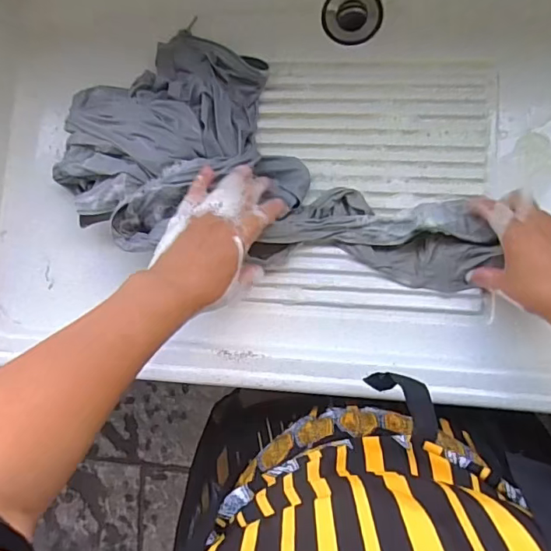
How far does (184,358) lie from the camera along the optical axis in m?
0.523

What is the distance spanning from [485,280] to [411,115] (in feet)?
0.637

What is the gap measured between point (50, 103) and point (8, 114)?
2.12 inches

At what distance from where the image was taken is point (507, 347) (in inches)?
19.76

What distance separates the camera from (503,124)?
52.7 centimetres

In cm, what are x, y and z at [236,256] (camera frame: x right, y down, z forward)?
(-3.5, -1.7, 44.6)

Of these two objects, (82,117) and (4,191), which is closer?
(82,117)

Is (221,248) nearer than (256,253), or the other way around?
(221,248)

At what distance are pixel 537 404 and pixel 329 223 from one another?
26.3 cm

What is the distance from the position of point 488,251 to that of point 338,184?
168mm

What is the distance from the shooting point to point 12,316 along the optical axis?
1.884 feet

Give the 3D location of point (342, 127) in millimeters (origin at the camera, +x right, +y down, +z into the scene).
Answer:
(73, -163, 547)

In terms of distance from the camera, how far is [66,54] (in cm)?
61.7

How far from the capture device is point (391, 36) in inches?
22.02

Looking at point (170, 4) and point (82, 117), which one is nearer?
point (82, 117)

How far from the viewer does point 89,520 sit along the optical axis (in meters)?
1.368

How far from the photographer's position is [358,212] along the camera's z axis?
51.9 centimetres

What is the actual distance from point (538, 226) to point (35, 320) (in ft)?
1.749

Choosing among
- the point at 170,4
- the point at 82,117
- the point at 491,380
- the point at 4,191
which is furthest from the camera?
the point at 170,4

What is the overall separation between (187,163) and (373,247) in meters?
0.211

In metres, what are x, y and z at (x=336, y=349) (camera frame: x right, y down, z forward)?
(0.064, 0.078, 0.524)

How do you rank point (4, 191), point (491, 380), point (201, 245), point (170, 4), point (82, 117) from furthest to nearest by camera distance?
point (170, 4) → point (4, 191) → point (82, 117) → point (491, 380) → point (201, 245)

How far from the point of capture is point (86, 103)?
536 mm
